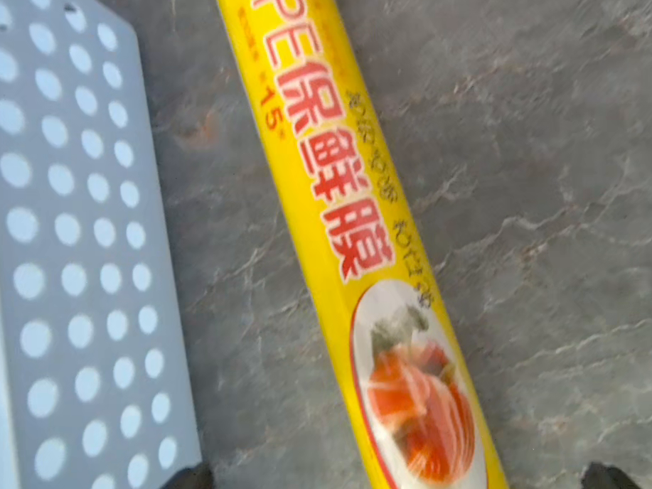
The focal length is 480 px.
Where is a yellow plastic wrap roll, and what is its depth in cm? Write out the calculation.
Location: (341, 212)
Edge pixels: (301, 264), (414, 225)
Apparent size = sqrt((414 - 301)^2 + (264 - 225)^2) = 120 px
True size: about 3.7 cm
Distance from the camera = focal length * true size / apparent size = 480 * 3.7 / 120 = 14.8 cm
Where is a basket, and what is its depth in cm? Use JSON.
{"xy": [60, 227], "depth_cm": 14.3}
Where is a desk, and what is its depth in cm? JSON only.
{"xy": [594, 109], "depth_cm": 16.5}
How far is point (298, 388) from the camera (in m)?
0.181
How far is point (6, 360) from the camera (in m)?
0.116
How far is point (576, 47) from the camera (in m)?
0.167
